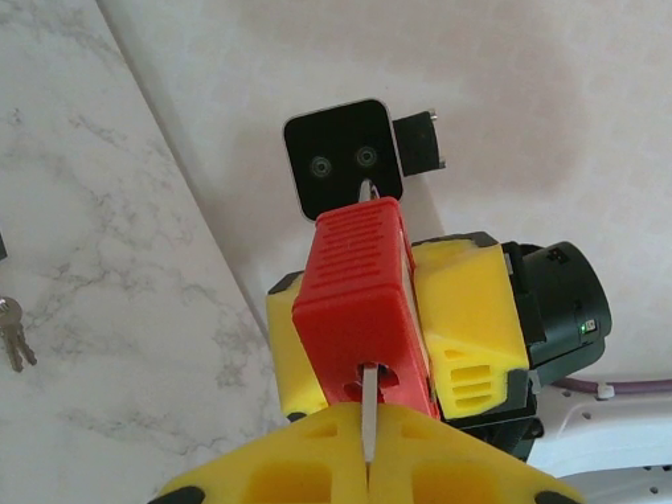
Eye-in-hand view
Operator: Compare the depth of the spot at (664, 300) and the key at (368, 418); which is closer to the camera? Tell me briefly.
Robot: The key at (368, 418), I think.
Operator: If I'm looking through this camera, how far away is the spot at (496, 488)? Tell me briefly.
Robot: 6.2 cm.
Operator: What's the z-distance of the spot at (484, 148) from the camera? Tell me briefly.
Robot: It's about 67.1 cm away.
